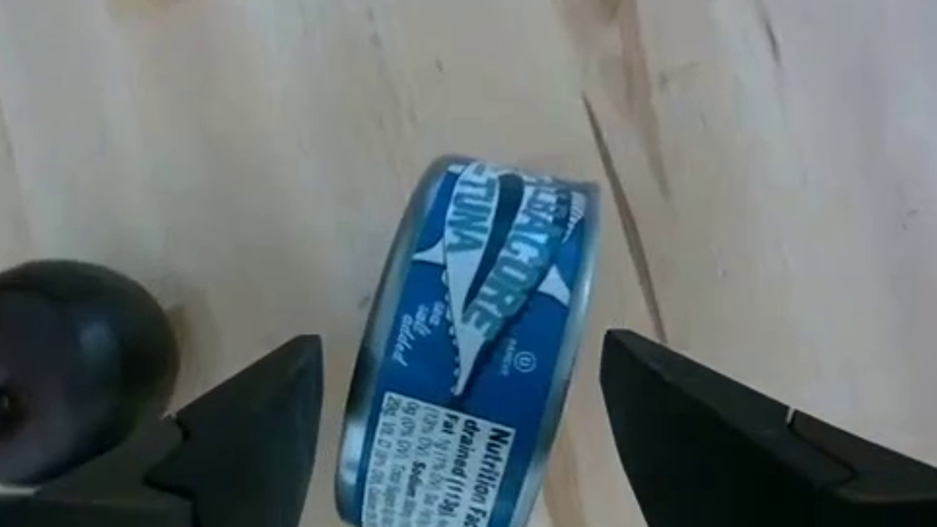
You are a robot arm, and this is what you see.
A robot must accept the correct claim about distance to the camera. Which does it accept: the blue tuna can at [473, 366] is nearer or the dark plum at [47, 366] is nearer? the blue tuna can is nearer
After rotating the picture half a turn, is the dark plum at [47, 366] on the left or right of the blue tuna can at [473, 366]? right
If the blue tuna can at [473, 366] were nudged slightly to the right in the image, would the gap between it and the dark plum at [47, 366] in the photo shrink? no
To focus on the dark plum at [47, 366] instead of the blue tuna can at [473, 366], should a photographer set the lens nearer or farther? farther
